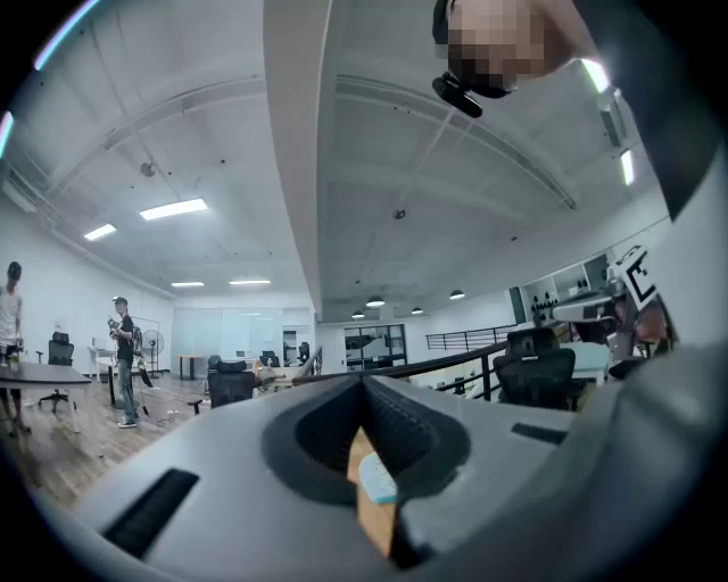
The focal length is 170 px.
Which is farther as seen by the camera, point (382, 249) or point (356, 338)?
point (356, 338)

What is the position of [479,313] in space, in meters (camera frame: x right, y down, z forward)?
(4.380, 0.845, 5.697)

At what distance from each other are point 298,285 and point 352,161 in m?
4.275

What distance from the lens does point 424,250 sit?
4.434 metres

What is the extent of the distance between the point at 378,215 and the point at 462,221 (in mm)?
1935

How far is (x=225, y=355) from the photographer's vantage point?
376.1cm

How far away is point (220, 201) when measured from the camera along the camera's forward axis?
226.0cm

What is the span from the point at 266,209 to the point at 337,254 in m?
1.971

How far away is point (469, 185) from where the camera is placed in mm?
2487

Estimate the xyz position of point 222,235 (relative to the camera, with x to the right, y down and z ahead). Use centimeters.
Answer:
(-309.2, -121.4, 307.7)

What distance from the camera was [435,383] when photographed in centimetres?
731.8

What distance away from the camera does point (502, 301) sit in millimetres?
5168

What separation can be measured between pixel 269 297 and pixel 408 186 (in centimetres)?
482.6

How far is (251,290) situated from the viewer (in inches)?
188.31

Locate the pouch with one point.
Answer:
(375, 485)

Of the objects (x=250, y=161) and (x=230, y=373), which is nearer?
(x=230, y=373)

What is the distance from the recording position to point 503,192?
100.12 inches

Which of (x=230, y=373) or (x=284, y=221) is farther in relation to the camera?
(x=284, y=221)
